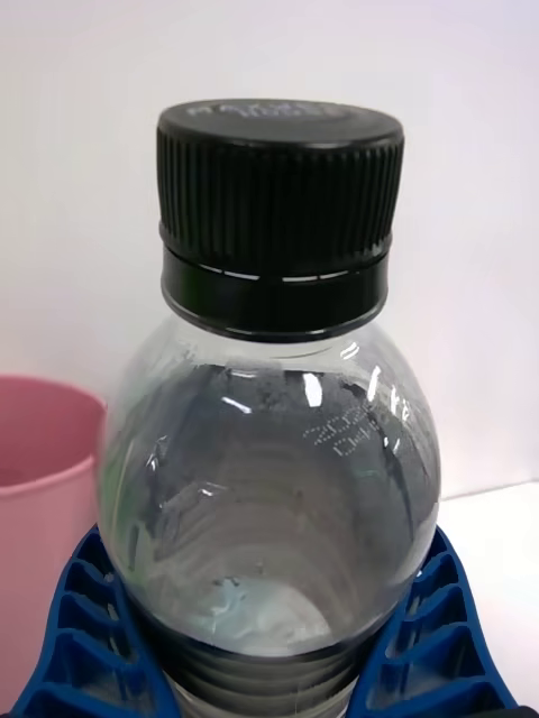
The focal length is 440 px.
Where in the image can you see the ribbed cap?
(280, 213)

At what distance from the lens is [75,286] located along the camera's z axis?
0.358 metres

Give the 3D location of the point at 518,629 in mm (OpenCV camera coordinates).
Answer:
(281, 302, 491)

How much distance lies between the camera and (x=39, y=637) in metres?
0.274

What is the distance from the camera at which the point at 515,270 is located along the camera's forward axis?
600 mm

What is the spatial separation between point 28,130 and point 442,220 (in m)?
0.422

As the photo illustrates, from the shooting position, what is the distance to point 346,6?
0.376 meters

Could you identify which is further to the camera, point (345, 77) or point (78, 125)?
point (345, 77)

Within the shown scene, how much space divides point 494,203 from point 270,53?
331mm

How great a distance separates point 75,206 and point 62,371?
13.7 centimetres

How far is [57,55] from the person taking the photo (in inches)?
11.94

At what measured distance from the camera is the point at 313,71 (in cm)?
38.4

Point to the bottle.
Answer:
(276, 495)

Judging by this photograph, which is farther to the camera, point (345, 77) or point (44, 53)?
point (345, 77)

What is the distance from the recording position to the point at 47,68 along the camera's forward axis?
30.3cm

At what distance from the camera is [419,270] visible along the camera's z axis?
51.9 centimetres

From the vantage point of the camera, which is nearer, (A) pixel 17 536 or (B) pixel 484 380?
(A) pixel 17 536

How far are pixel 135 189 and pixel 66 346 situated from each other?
14.2 centimetres

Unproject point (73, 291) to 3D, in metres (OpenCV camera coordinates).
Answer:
(-0.158, -0.057, 0.359)
